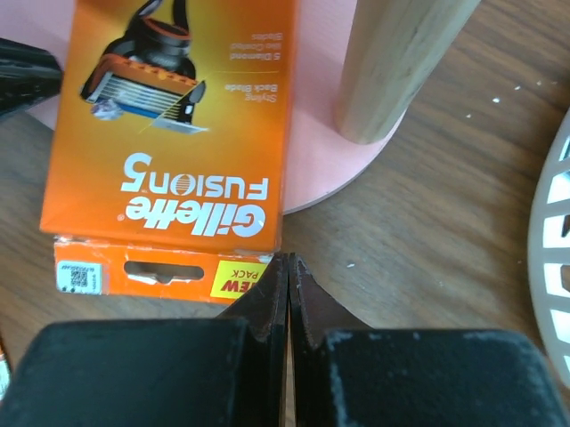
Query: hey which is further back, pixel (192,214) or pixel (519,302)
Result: pixel (519,302)
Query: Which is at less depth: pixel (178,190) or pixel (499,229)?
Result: pixel (178,190)
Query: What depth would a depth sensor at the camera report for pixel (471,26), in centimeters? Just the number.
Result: 20.3
